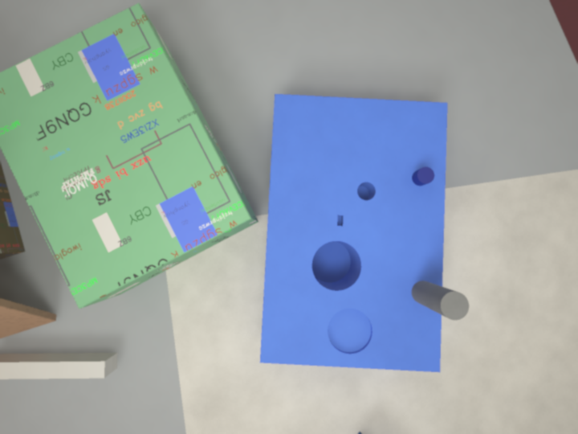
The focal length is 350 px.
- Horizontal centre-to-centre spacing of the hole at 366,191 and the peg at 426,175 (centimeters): 4.4cm
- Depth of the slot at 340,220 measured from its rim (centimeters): 0.9cm
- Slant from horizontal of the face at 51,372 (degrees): 0°
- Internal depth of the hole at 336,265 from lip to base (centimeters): 4.8cm
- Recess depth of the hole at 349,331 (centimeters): 0.4cm
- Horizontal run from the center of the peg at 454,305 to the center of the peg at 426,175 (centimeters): 8.9cm
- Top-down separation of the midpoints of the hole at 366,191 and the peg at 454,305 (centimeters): 8.9cm
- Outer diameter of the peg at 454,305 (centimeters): 1.8cm
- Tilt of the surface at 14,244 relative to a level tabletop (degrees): 90°
